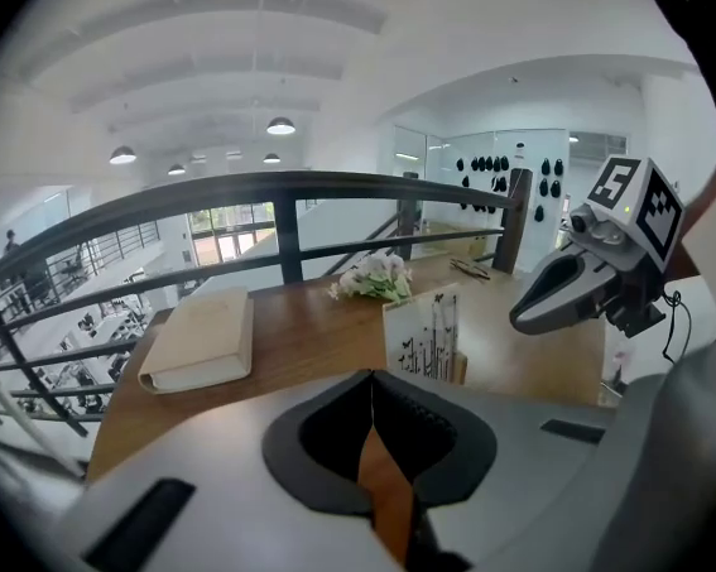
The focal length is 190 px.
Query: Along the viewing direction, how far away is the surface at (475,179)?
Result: around 2.991 meters
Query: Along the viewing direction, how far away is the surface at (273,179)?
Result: around 0.418 meters
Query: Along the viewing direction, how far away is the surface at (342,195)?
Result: around 0.519 meters
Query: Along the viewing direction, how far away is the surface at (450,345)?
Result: around 0.182 meters
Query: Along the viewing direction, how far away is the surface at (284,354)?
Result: around 0.274 meters
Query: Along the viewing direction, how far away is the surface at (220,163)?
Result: around 4.181 meters
